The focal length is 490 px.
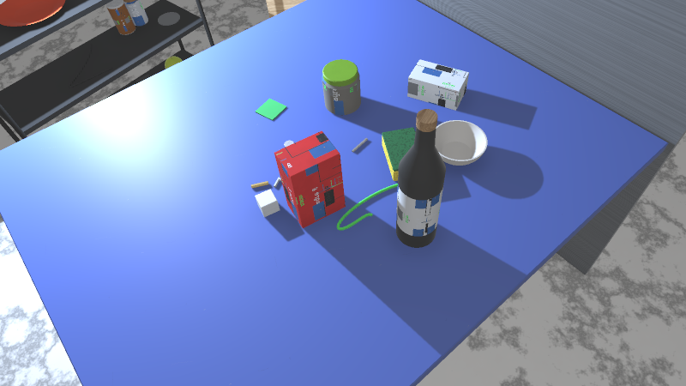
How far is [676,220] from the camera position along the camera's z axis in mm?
1606

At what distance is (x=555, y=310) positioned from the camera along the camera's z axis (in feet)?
4.760

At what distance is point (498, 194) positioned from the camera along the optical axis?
97.3cm

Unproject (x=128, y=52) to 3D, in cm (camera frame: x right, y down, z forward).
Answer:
(-82.0, -53.6, 189.0)

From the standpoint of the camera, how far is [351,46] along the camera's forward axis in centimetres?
129.0

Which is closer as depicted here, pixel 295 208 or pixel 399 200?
pixel 399 200

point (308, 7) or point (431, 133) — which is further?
point (308, 7)

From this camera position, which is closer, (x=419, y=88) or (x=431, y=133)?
(x=431, y=133)

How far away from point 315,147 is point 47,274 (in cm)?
55.8

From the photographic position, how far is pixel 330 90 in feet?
3.538

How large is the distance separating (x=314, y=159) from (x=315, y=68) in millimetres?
476

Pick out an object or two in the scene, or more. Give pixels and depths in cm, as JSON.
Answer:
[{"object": "tile", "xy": [271, 109], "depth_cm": 115.9}, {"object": "cube", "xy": [267, 202], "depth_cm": 95.5}, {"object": "jar", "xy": [341, 87], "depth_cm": 106.7}, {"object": "bowl", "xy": [460, 141], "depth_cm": 105.7}]

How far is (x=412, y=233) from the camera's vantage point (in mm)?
877

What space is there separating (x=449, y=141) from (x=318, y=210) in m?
0.336

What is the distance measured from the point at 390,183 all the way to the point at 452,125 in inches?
7.50

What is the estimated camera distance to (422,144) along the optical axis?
72.2 centimetres

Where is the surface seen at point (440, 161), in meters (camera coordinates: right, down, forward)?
(0.152, -0.049, 0.760)

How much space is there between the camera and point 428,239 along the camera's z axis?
898 millimetres
